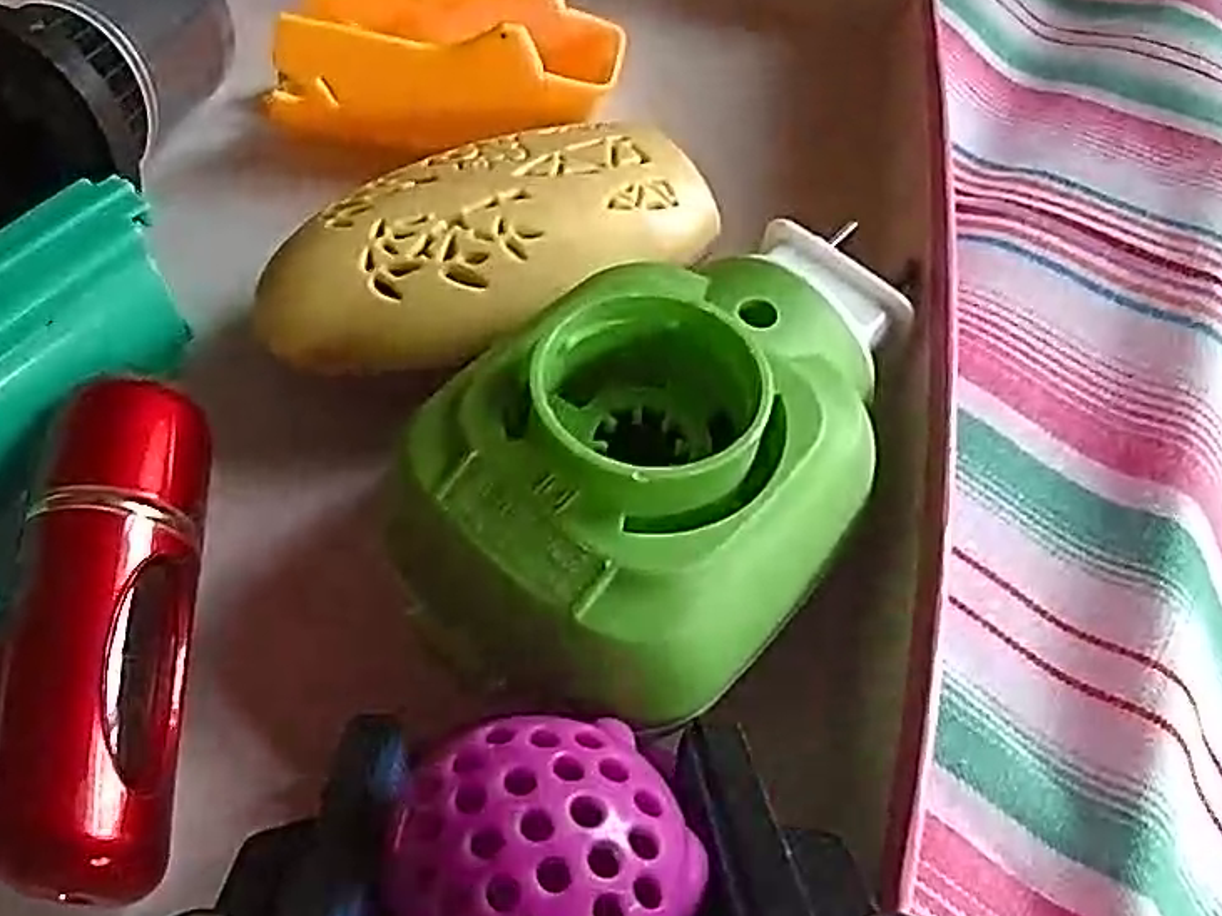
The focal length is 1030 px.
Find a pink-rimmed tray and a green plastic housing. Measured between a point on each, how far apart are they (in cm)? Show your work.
Pink-rimmed tray: pixel (926, 375), depth: about 13.5 cm
Green plastic housing: pixel (651, 475), depth: about 10.8 cm
Offset across the image: about 4.4 cm
Depth offset = 13.5 - 10.8 = 2.7 cm
Straight-line distance = sqrt(offset across the image^2 + depth offset^2) = sqrt(4.4^2 + 2.7^2) = 5.2 cm
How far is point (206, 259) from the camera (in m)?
0.183
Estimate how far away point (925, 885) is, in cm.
12.3
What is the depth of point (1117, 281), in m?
0.182
